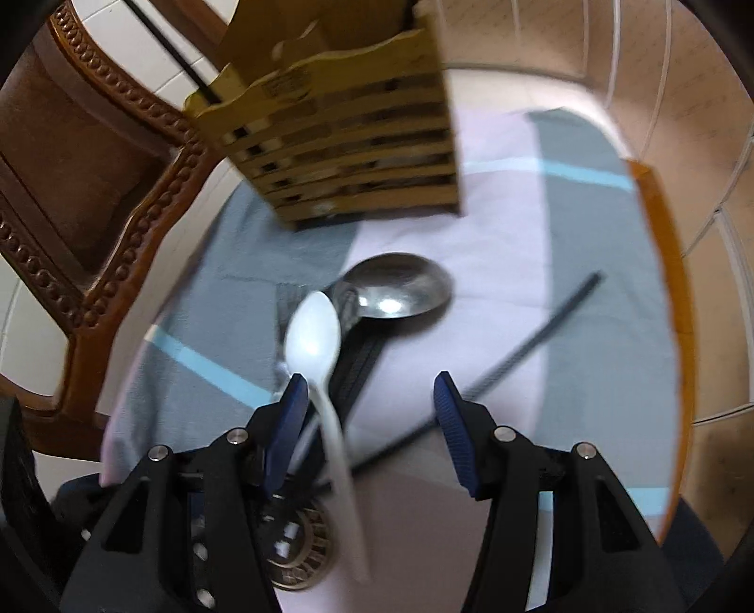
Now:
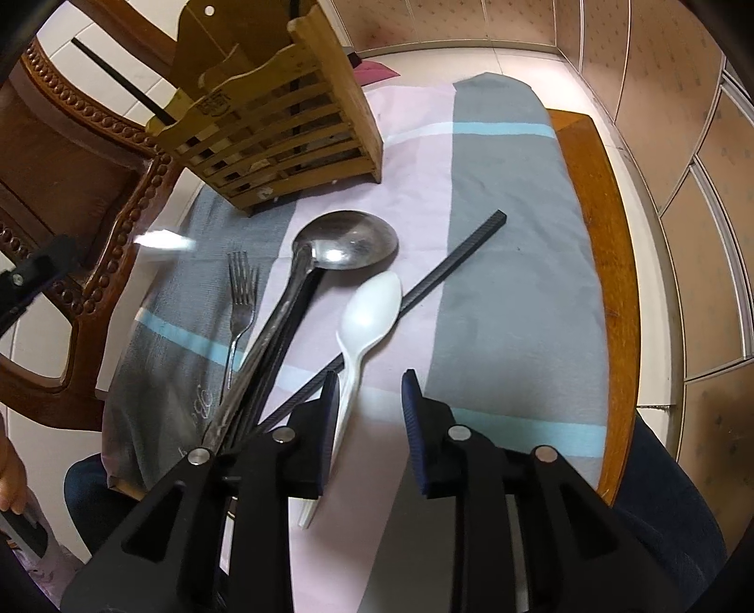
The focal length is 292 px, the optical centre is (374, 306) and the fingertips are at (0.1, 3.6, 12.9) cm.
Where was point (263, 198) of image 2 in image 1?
[318, 213]
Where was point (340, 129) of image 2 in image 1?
[438, 150]
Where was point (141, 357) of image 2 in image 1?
[152, 384]
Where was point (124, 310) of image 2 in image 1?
[131, 327]
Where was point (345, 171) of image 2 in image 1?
[426, 198]
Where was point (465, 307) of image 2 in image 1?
[568, 374]
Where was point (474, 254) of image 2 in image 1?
[573, 316]
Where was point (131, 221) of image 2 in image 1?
[149, 220]
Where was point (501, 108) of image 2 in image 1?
[582, 151]
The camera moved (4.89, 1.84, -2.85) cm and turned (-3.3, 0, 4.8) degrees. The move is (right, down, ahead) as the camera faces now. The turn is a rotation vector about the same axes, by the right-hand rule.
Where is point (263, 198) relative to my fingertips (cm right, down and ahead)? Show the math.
Same point in image 1: (318, 213)
Lens distortion: too large to triangulate
Depth by eye ≈ 22.4 cm
Right of the camera ≈ -9.4 cm
Down from the camera ≈ -9.2 cm
From the fingertips = (right, down, depth) − fingertips = (-9.4, -9.2, 22.4) − (0.1, 3.6, 12.9) = (-9.5, -12.8, 9.5) cm
Between the fingers? no
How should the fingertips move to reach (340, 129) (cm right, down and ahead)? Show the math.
Same point in image 1: (438, 150)
Lens distortion: too large to triangulate
Depth by eye ≈ 16.0 cm
Right of the camera ≈ -2.1 cm
Down from the camera ≈ -11.2 cm
From the fingertips = (right, down, depth) − fingertips = (-2.1, -11.2, 16.0) − (0.1, 3.6, 12.9) = (-2.2, -14.8, 3.1) cm
Between the fingers? no
